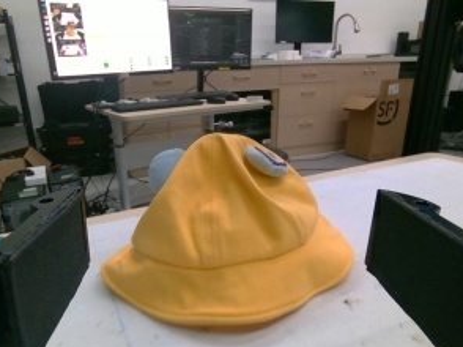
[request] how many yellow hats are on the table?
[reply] there is one yellow hat.
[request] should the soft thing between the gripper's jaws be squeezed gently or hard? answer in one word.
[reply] gently
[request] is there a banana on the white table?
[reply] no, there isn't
[request] width of the hat located at (230, 227), in centimetres?
[reply] Approximately 14.7 cm.
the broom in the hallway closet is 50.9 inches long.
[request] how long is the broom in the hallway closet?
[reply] 50.9 inches
